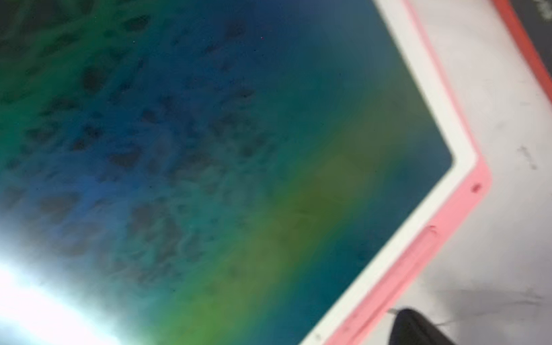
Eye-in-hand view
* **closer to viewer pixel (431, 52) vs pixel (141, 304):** pixel (141, 304)
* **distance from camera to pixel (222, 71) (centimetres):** 13.1
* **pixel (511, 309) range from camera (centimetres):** 25.7
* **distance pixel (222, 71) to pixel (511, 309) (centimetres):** 19.6
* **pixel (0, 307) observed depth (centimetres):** 12.0
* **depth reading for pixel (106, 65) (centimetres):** 11.2
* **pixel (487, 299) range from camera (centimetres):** 24.3
